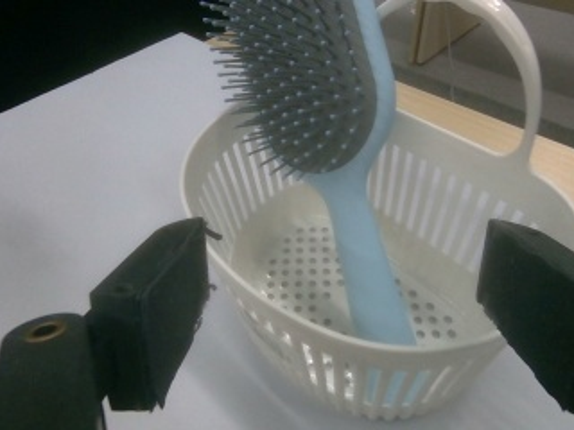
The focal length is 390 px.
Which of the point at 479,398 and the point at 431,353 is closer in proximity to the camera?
the point at 431,353

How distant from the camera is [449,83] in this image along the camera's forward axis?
1.649 metres

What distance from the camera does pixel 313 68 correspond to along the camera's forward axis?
0.153 metres

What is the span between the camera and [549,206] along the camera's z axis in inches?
5.71

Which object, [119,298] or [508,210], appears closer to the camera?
[119,298]

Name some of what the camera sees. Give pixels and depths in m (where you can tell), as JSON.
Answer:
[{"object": "hairbrush", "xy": [323, 81], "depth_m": 0.153}, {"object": "tall loop handle", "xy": [531, 83], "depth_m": 0.136}, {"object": "white slatted basket", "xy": [287, 359]}]

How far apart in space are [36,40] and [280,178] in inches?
26.55

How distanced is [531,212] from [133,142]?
0.321 metres

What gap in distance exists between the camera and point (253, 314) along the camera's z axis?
0.148 meters

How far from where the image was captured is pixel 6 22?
63.8 cm

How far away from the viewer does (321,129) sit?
0.162 m

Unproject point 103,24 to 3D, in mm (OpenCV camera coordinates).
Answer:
(-361, -376, 782)

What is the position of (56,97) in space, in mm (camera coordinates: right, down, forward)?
(-242, -124, 421)

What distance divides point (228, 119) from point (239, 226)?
0.065 m

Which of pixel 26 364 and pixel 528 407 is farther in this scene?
pixel 528 407

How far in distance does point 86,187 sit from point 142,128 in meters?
0.081

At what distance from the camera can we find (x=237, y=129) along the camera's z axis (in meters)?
0.204

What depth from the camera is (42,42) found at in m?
0.696
